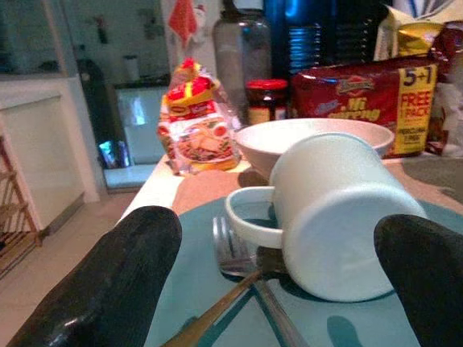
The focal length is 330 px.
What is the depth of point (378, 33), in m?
0.564
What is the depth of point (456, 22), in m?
0.437
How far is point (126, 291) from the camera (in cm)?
6.7
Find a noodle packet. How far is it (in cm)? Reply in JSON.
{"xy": [195, 129], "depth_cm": 41.5}
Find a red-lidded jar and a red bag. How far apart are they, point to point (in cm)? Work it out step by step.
Red-lidded jar: pixel (266, 98), depth ≈ 46.4 cm
Red bag: pixel (363, 89), depth ≈ 41.3 cm
Offset in the image plane ≈ 12.0 cm
Depth offset = 46.4 - 41.3 = 5.1 cm
Total distance = sqrt(offset in the image plane^2 + depth offset^2) = sqrt(12.0^2 + 5.1^2) = 13.0 cm
